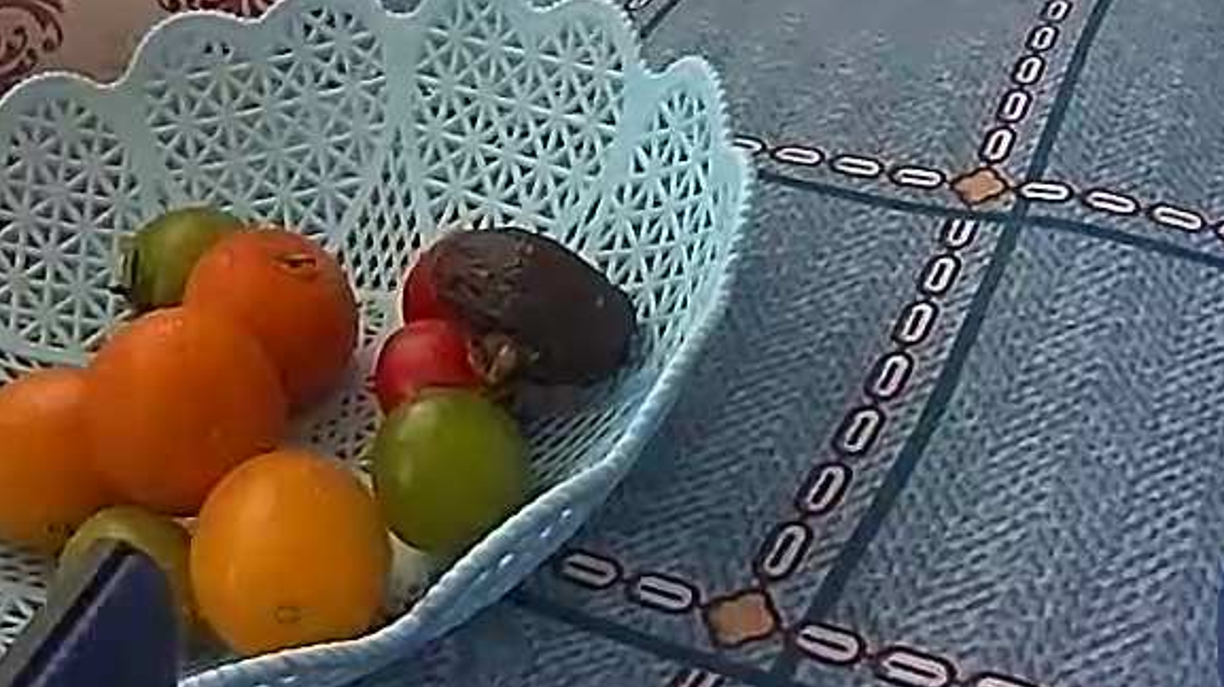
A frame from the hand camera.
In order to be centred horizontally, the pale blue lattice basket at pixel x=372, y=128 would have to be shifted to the right.
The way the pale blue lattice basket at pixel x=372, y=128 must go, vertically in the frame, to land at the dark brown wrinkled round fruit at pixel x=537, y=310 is down.
